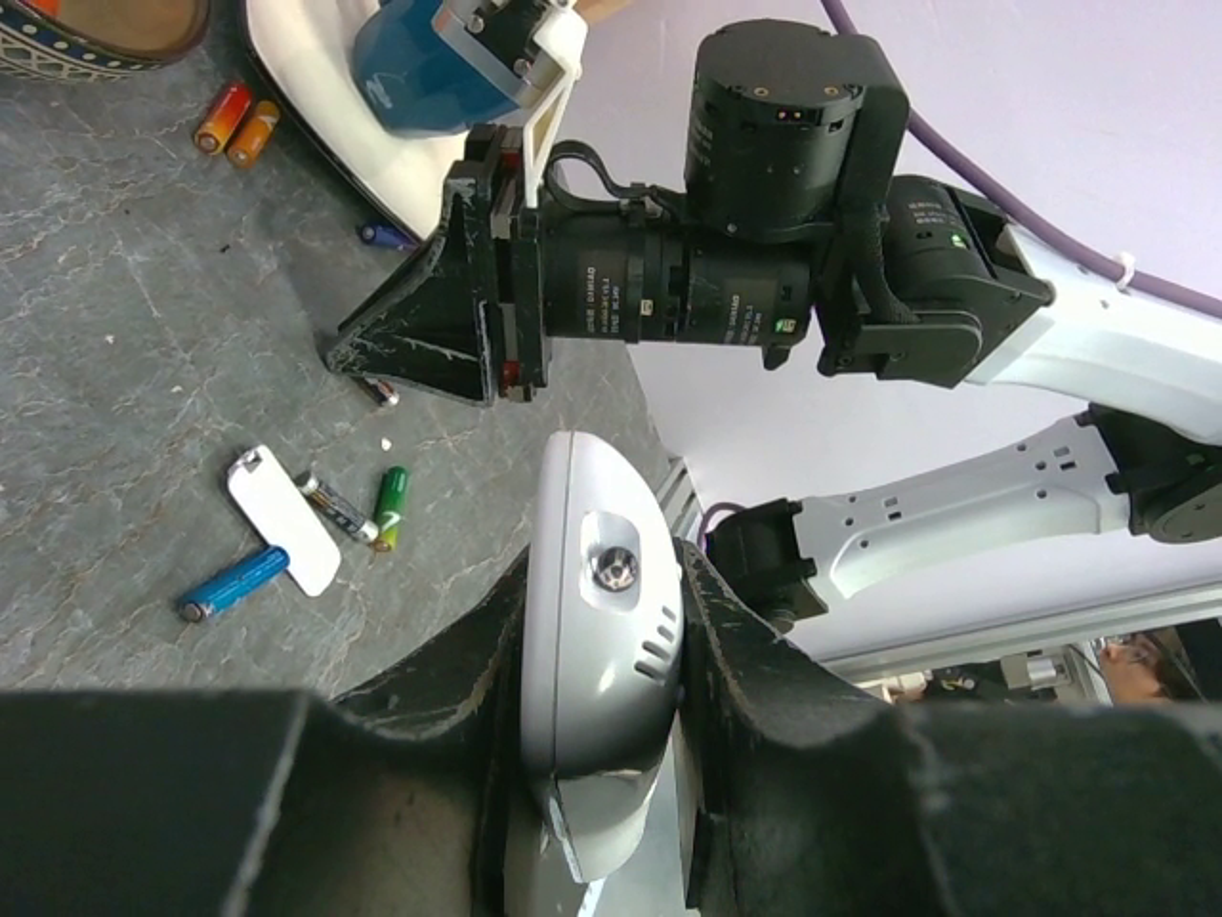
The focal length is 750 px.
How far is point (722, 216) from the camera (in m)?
0.265
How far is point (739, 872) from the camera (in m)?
0.065
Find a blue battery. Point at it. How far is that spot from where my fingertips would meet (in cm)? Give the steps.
Where the fingertips would meet: pixel (611, 558), depth ≈ 14.9 cm
Blue battery: pixel (239, 581), depth ≈ 25.3 cm
Forward = object depth − fingertip depth = 25.3 − 14.9 = 10.4 cm
Right of the fingertips ≈ -12.8 cm
Down from the fingertips ≈ 2.2 cm
Distance = √(forward² + right² + down²) = √(10.4² + (-12.8)² + 2.2²) = 16.6 cm
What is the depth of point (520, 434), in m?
0.505
